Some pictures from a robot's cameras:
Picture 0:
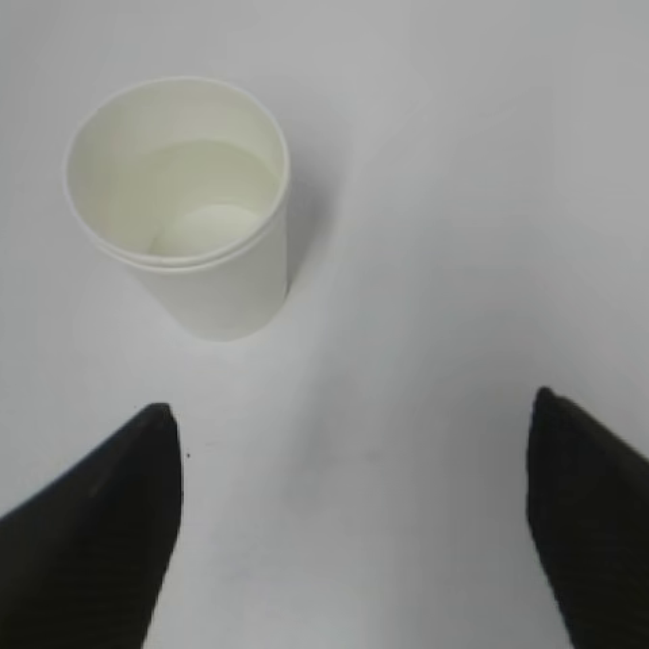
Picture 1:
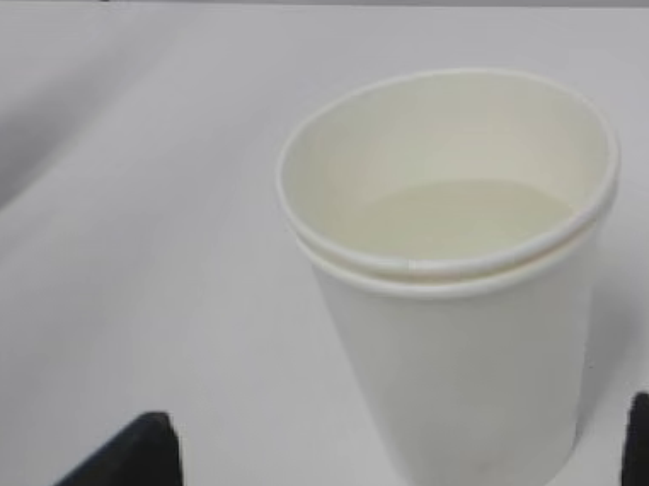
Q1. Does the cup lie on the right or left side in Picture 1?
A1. right

